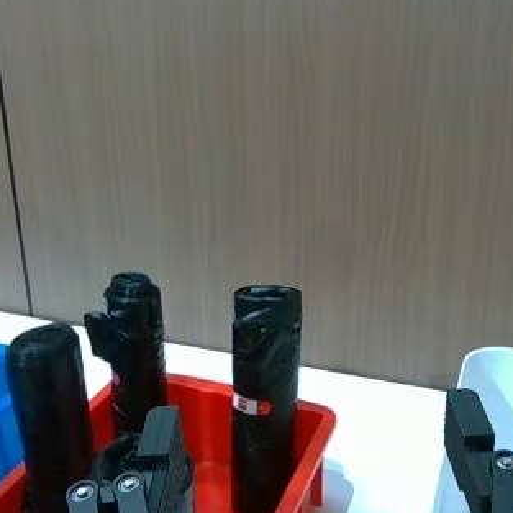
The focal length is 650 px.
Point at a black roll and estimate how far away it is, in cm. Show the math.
Location: (266, 325)
Endpoints: (233, 404), (295, 404)
Apparent size = 295 − 233 = 62 px
Physical size ≈ 4.2 cm
Distance from the camera = focal length × physical size ÷ apparent size = 650 × 4.2 ÷ 62 = 44.0 cm
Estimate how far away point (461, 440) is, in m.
0.146
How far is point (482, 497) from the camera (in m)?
0.132
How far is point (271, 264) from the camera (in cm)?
63.0
